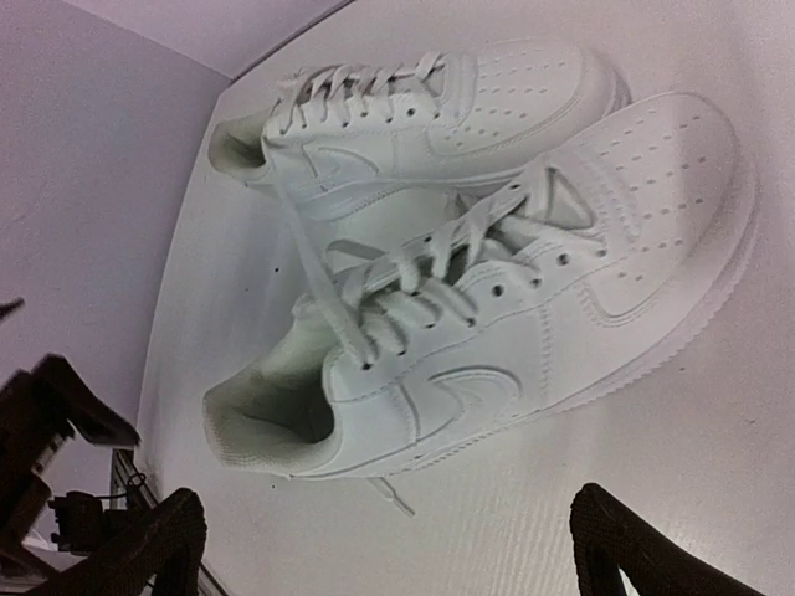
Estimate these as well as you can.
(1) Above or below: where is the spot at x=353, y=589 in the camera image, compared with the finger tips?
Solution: In the camera image, the spot at x=353, y=589 is below the finger tips.
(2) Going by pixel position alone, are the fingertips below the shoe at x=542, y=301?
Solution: Yes.
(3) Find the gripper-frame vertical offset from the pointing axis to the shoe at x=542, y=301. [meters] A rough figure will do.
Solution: Move 0.02 m up.
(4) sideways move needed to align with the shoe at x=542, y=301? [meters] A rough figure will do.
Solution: 0.05 m right, more or less.
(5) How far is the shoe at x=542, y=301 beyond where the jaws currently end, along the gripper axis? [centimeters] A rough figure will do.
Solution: About 7 cm.
